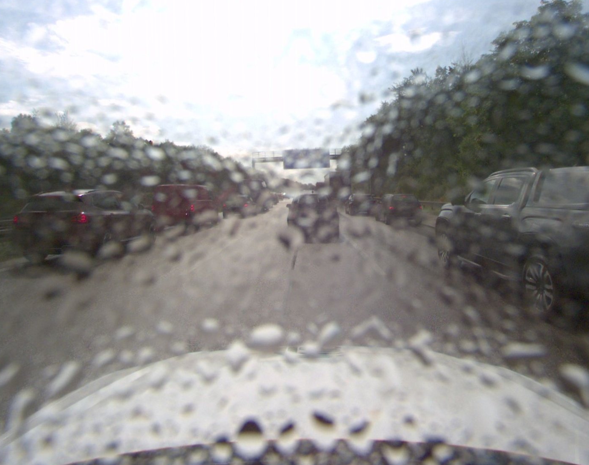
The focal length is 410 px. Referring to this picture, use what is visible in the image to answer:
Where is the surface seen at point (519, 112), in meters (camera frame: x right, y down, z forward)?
(14.33, -7.53, 25.20)

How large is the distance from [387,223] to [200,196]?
330 inches

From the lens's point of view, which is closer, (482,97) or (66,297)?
(66,297)

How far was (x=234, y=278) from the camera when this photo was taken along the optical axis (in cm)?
745

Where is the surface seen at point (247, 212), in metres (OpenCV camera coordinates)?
(-2.90, -1.28, 25.70)

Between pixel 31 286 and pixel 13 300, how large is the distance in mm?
991

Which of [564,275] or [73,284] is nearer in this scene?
[564,275]

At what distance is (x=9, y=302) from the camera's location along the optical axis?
6071mm

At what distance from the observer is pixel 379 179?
7674 centimetres

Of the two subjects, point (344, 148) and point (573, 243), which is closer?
point (573, 243)

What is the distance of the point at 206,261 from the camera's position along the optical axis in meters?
9.43

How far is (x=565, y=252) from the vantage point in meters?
4.29

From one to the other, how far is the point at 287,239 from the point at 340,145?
58.2 meters

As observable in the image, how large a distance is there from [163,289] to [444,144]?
38.7m

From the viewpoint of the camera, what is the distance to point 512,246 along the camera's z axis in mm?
5286

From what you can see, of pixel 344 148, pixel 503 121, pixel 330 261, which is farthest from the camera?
pixel 344 148

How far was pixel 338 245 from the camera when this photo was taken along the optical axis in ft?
38.7

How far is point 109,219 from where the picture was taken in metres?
10.1

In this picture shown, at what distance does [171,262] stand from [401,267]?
502 centimetres

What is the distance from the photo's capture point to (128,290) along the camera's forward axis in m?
6.76

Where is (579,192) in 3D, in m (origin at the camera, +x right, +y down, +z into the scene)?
(3.10, -0.43, 4.37)

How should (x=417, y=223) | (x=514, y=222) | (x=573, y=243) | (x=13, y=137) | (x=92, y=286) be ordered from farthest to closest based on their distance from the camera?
(x=13, y=137)
(x=417, y=223)
(x=92, y=286)
(x=514, y=222)
(x=573, y=243)

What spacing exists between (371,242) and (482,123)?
22684mm
